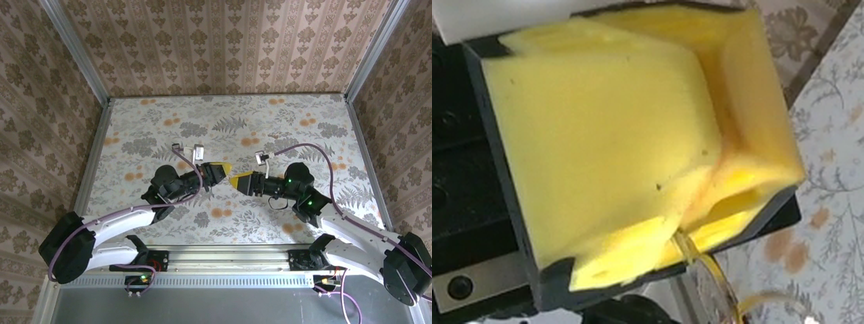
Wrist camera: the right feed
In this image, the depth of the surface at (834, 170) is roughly 53 cm.
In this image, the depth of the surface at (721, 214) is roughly 10 cm.
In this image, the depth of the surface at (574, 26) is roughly 12 cm.
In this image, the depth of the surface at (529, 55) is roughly 9 cm.
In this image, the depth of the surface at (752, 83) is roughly 9 cm.
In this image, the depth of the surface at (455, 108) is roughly 14 cm.
